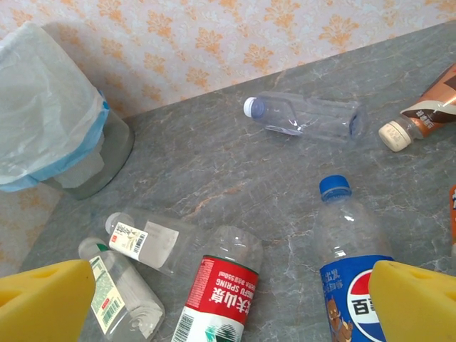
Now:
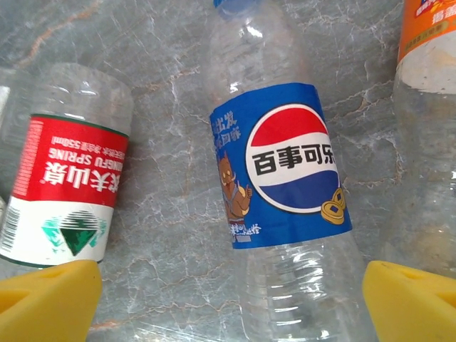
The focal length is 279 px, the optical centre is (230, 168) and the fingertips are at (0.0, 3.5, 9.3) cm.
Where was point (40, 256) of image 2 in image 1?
out of view
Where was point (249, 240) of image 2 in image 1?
out of view
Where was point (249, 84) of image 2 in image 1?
[348, 253]
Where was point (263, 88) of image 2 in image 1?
[357, 257]
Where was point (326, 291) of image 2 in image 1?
out of view
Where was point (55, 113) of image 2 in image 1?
[221, 256]
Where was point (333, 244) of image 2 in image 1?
out of view
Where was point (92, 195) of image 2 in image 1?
[236, 314]
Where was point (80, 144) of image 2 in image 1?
[234, 278]
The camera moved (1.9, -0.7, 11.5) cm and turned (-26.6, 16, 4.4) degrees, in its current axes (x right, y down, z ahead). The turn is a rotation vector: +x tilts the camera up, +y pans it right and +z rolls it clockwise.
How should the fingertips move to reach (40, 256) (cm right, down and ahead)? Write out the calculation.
In image 1: out of view, so can't triangulate
Depth by eye ≈ 16.2 cm
Right of the camera ≈ -11.2 cm
Down from the camera ≈ 5.2 cm
From the fingertips = (right, down, depth) - fingertips = (-11.2, 5.2, 16.2) - (0.0, 3.5, 9.3) = (-11.2, 1.7, 6.9) cm
Would closing now pinch that exact spot? no
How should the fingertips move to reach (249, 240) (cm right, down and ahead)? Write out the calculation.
In image 1: out of view, so can't triangulate
Depth by eye ≈ 13.5 cm
Right of the camera = (x - centre x) * depth / focal length = (249 - 230) * 13.5 / 279 = 0.9 cm
Down from the camera = (y - centre y) * depth / focal length = (240 - 168) * 13.5 / 279 = 3.5 cm
From the fingertips = (right, down, depth) - fingertips = (0.9, 3.5, 13.5) - (0.0, 3.5, 9.3) = (0.9, 0.0, 4.2) cm
Would closing now pinch that exact spot? no
